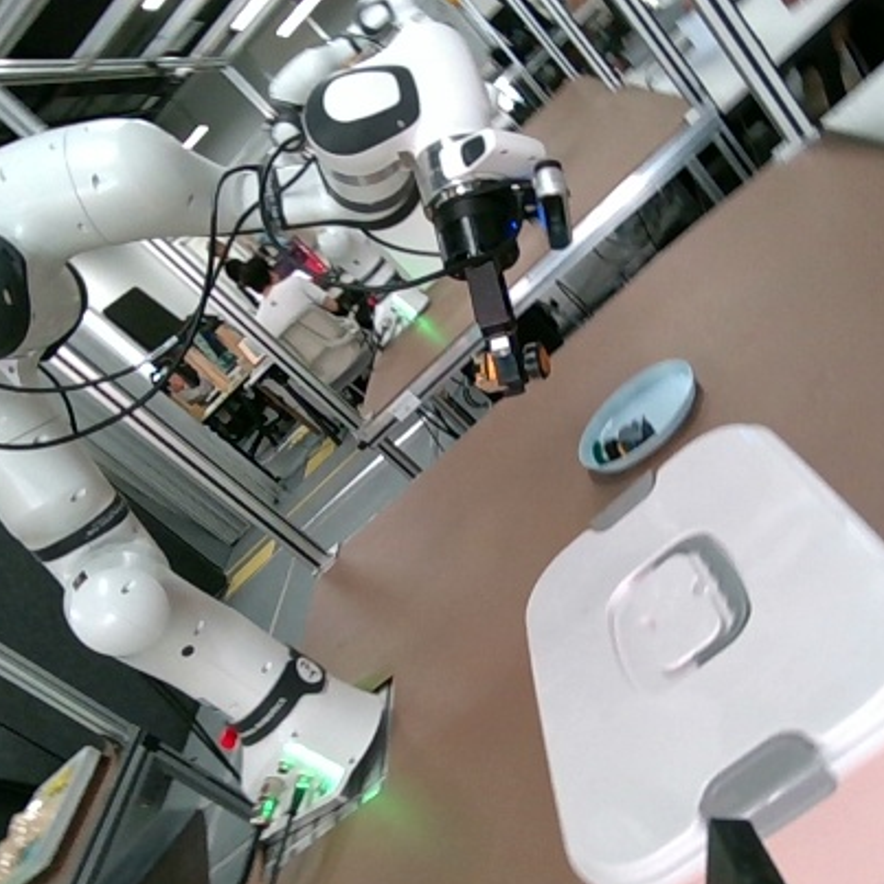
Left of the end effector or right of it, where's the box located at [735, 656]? right
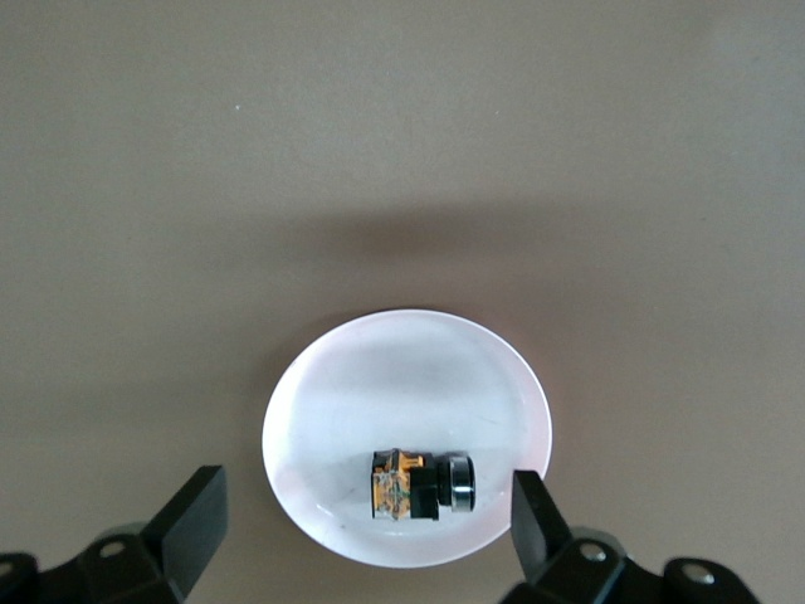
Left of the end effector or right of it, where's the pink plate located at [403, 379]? right
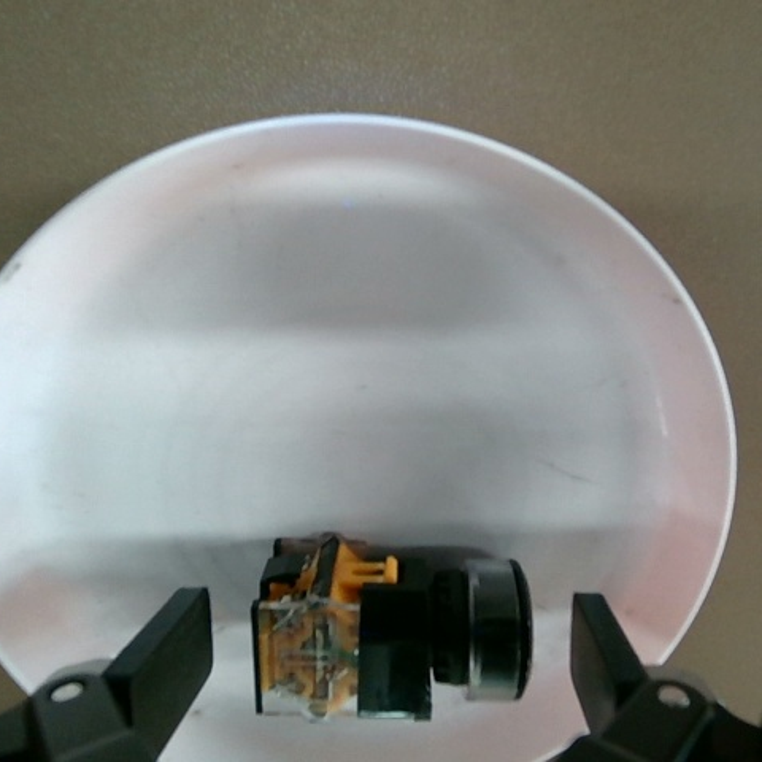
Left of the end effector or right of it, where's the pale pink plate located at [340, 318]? left
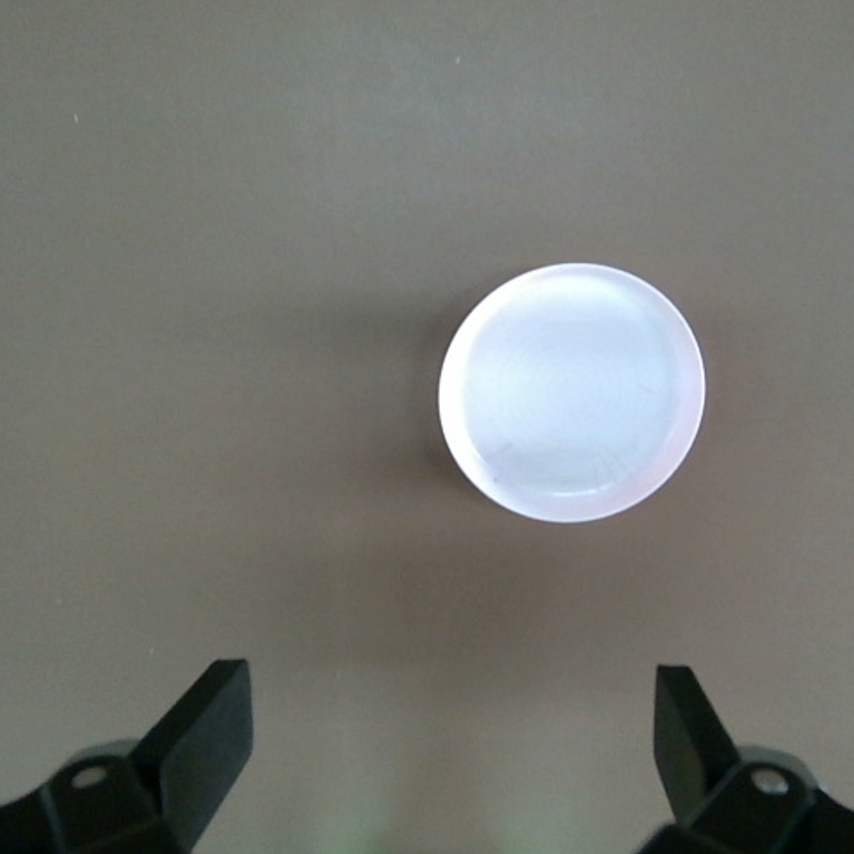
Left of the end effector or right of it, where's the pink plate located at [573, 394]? right
